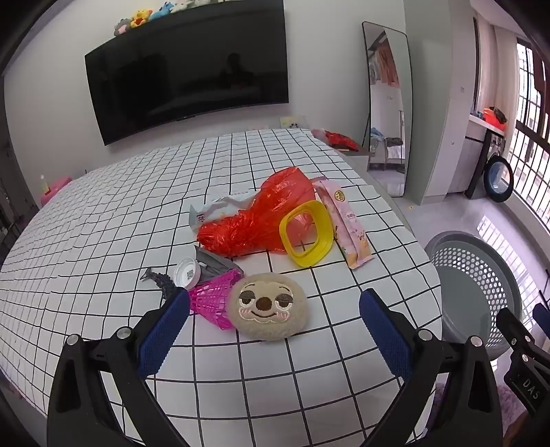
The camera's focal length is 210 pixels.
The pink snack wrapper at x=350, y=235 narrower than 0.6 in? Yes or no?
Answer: No.
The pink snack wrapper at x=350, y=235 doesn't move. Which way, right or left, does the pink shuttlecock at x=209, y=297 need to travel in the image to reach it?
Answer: Right.
